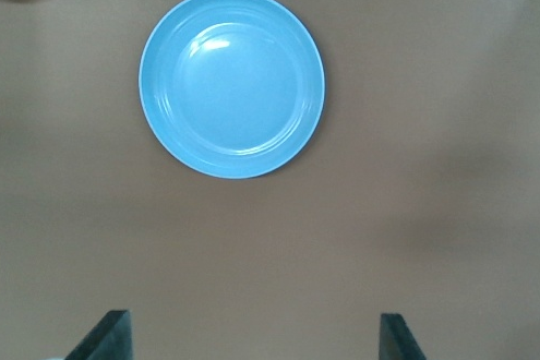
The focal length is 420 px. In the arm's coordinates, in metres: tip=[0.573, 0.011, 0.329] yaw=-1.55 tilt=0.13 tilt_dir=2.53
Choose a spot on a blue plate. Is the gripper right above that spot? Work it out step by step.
Blue plate: at (232, 69)
Going straight down, the gripper lands at: (296, 159)
Offset right in the image ~ -0.069 m
Offset up in the image ~ 0.102 m
Image right, in the arm's axes = (cos(yaw), sin(yaw)) = (cos(-1.55), sin(-1.55)) = (0.021, -1.000)
Image up, in the arm's axes = (-sin(yaw), cos(yaw)) = (1.000, 0.021)
Move = offset right * image right + offset up * image up = -0.069 * (0.021, -1.000) + 0.102 * (1.000, 0.021) = (0.101, 0.071) m
Goal = tip + move = (0.573, 0.011) + (0.101, 0.071) = (0.674, 0.082) m
Length of the move = sqrt(0.101**2 + 0.071**2) = 0.123 m
Lined up (within 0.02 m)? 0.123 >= 0.02, so no
